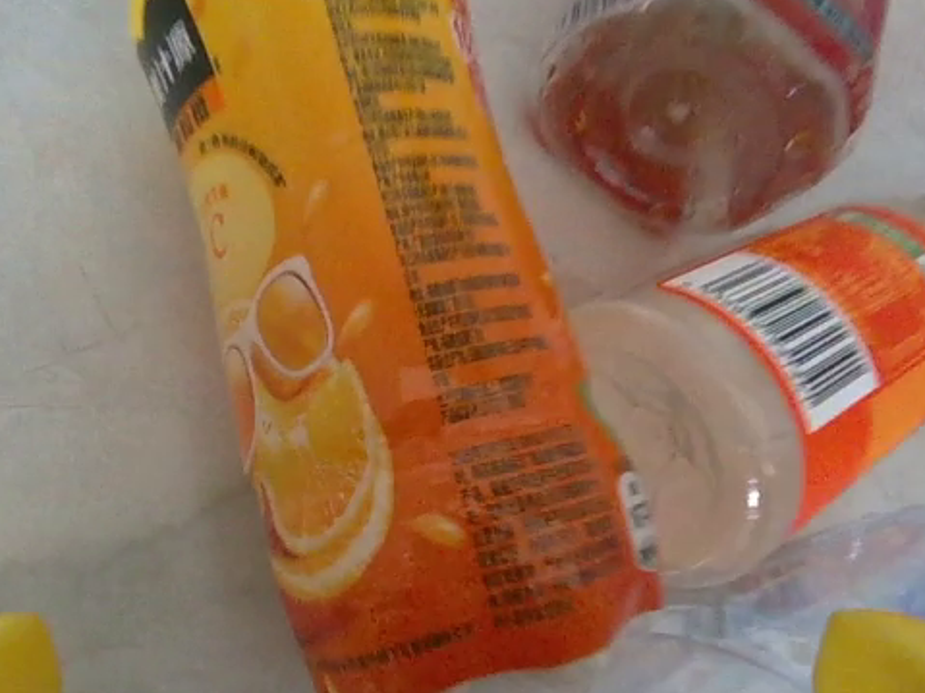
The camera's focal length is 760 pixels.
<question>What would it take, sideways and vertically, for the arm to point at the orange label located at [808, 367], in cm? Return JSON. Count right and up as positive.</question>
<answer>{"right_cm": 6.4, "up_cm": 1.5}</answer>
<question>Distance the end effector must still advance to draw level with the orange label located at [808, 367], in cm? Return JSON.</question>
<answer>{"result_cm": 4.8}</answer>
